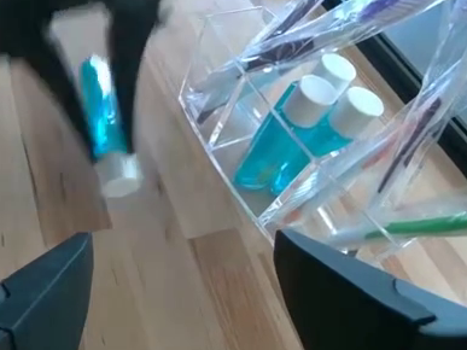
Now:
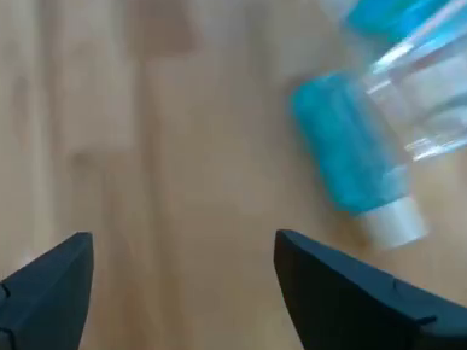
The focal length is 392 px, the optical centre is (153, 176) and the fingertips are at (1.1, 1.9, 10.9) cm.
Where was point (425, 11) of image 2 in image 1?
[287, 175]
